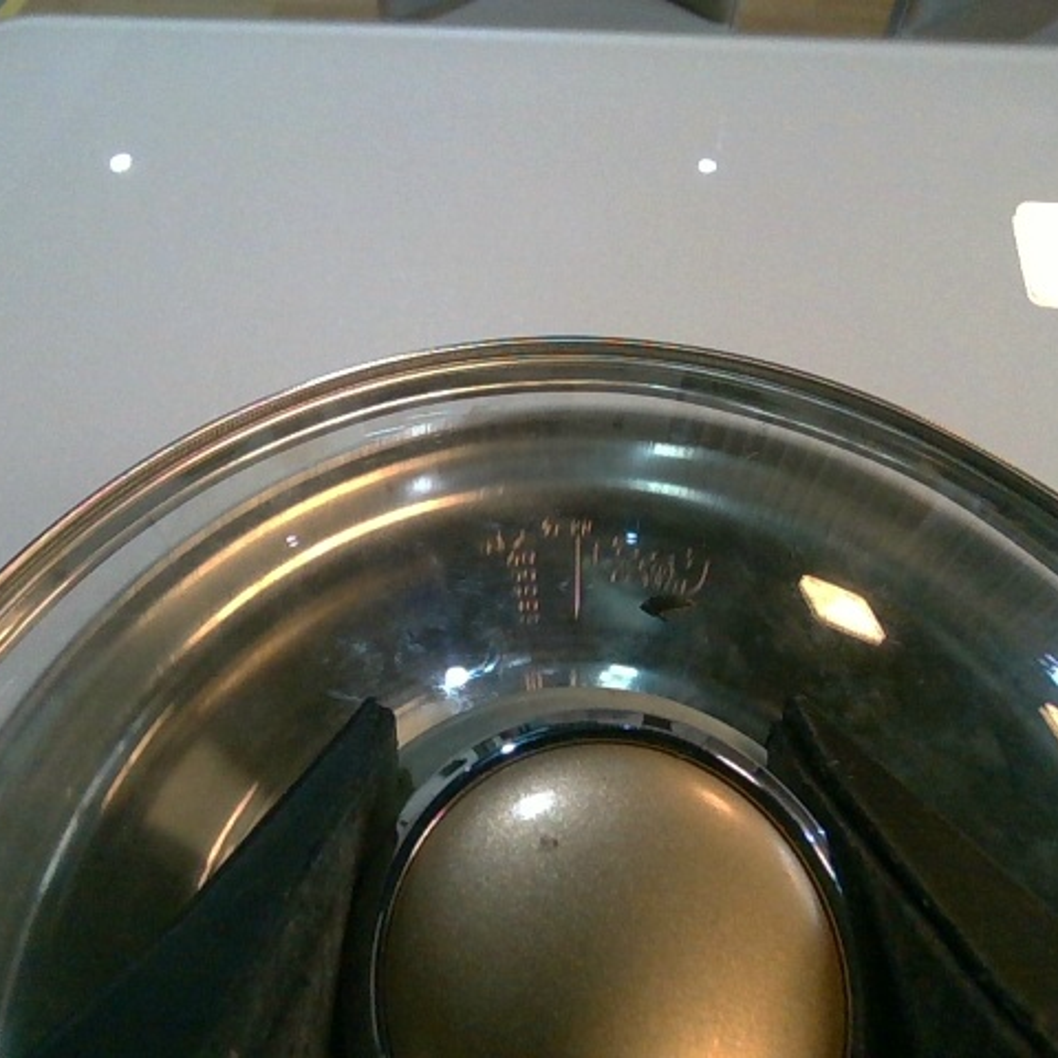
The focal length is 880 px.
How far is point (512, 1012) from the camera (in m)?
0.076
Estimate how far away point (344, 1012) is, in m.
0.073
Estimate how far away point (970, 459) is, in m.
0.173
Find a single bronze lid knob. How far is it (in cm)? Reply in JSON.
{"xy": [611, 926], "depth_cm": 7.9}
